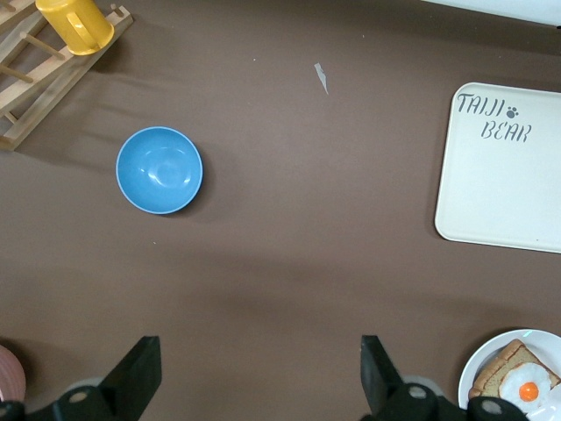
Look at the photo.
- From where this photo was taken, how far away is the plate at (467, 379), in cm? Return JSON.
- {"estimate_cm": 56.5}
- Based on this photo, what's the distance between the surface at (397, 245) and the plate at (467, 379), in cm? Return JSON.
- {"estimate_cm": 25.2}
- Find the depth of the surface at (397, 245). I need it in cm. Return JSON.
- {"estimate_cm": 57.9}
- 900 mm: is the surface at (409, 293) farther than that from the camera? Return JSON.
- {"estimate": false}
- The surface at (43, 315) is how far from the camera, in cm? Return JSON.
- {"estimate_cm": 58.6}
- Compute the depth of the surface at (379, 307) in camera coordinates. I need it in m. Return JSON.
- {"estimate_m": 0.584}
